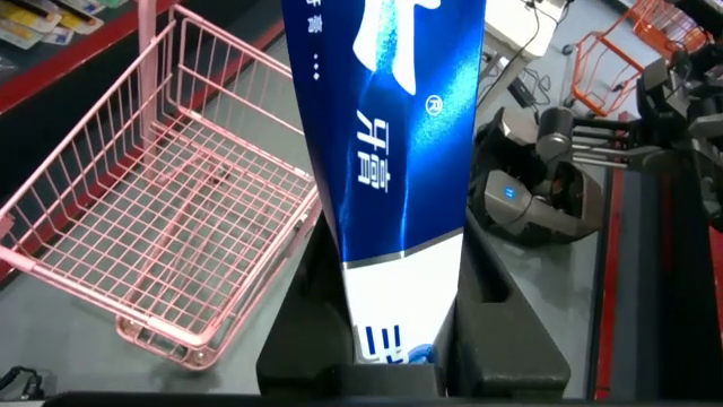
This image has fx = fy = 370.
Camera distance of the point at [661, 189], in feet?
6.6ft
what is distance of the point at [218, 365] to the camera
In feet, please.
3.7ft
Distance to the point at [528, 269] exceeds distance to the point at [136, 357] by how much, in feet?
1.8ft
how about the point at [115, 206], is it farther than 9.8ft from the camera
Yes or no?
No
